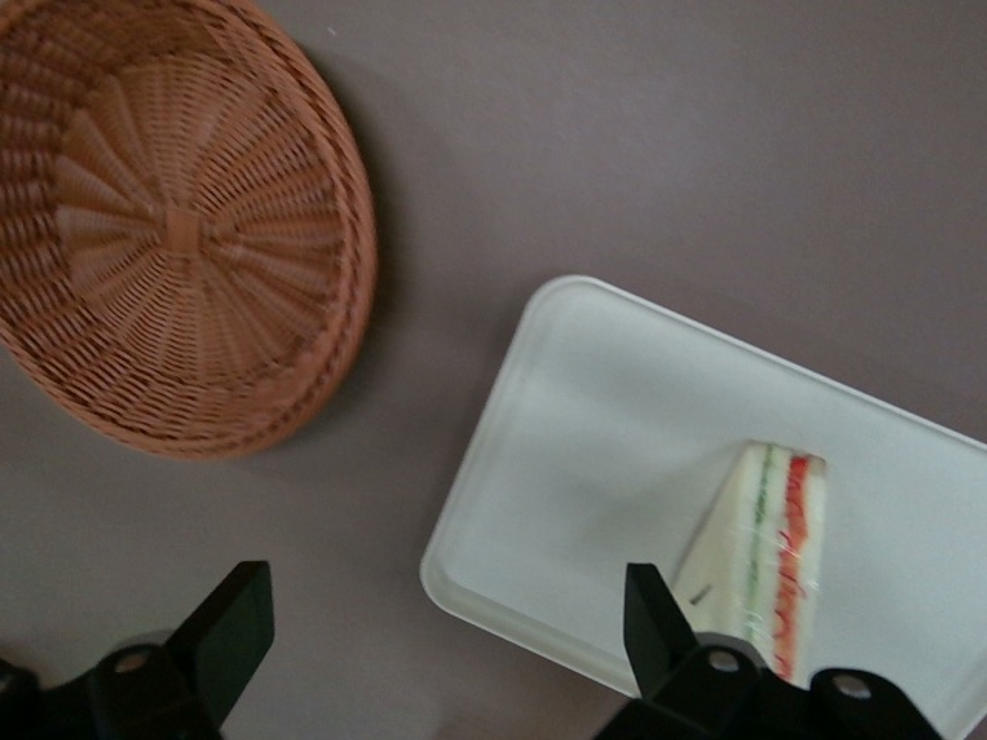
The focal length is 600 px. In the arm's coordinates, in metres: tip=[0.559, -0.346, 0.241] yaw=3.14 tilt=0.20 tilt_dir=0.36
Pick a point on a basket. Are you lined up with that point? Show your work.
Basket: pixel (190, 250)
Where the gripper would land: (546, 373)
Offset right in the picture: about -0.239 m
Offset up in the picture: about 0.081 m
Picture right, in the arm's axes = (cos(yaw), sin(yaw)) = (cos(3.14), sin(3.14)) = (-1.000, 0.002)
Picture up, in the arm's axes = (-sin(yaw), cos(yaw)) = (-0.002, -1.000)
Move = offset right * picture right + offset up * picture up = -0.239 * (-1.000, 0.002) + 0.081 * (-0.002, -1.000) = (0.239, -0.081) m
New position = tip + move = (0.559, -0.346) + (0.239, -0.081) = (0.798, -0.427) m
Distance to move = sqrt(0.239^2 + (-0.081)^2) = 0.252 m
Lined up (within 0.02 m)? 0.252 >= 0.02, so no
